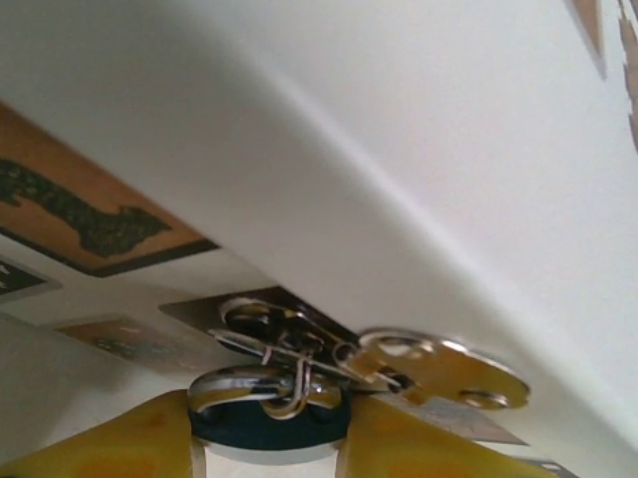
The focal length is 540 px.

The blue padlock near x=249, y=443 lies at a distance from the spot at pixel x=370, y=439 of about 0.02 metres.
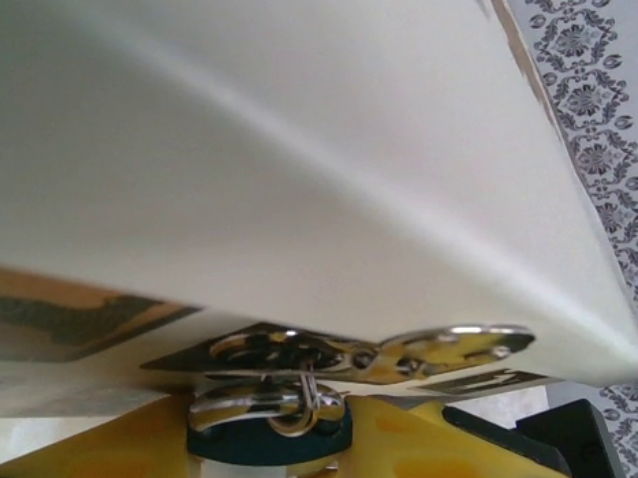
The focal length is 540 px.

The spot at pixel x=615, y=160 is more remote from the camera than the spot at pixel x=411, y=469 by 0.48 metres.
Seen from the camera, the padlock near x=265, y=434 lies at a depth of 0.08 metres.
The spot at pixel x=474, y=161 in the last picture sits 0.06 metres from the camera.
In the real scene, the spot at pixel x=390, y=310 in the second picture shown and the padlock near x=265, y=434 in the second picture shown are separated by 0.03 metres, point to point.
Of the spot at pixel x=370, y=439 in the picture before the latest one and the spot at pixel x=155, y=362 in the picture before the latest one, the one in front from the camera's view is the spot at pixel x=370, y=439 in the picture before the latest one.
